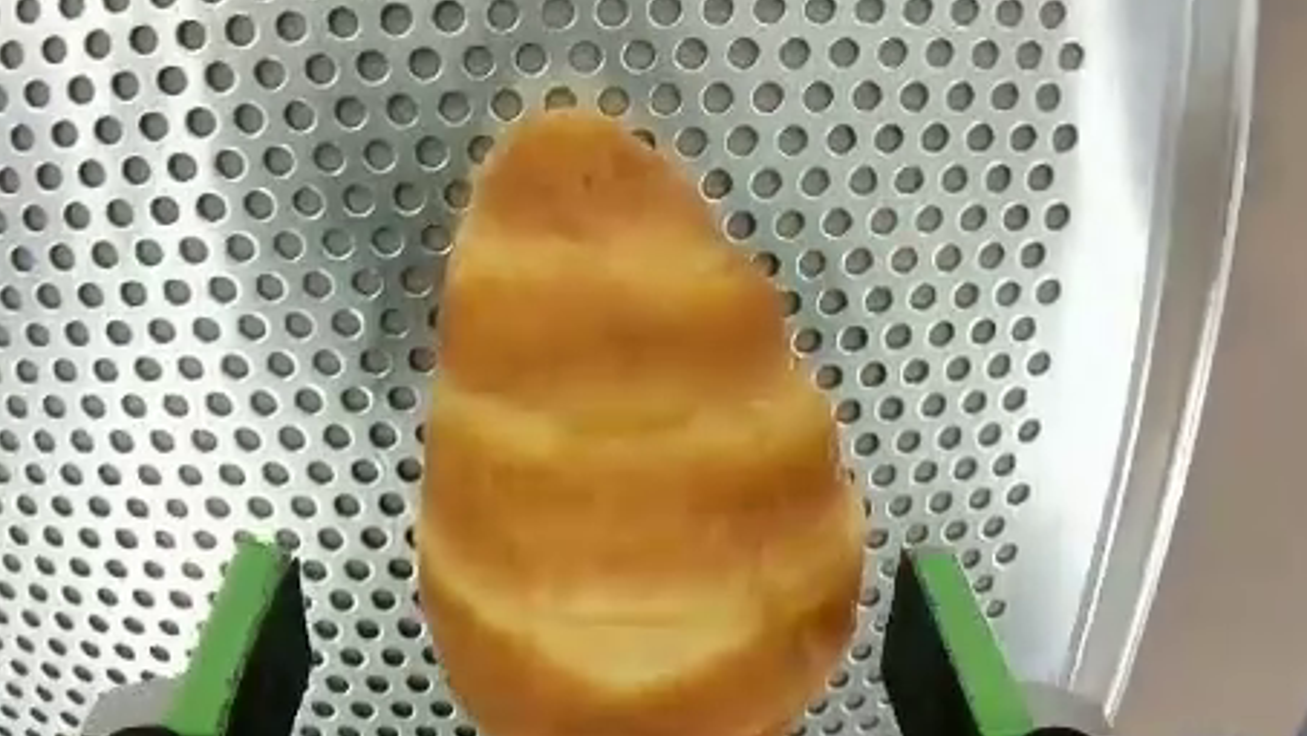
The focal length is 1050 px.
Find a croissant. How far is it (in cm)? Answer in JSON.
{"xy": [636, 500], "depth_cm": 13.2}
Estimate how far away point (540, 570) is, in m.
0.134
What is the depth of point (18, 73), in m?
0.152
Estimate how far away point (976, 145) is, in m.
0.167
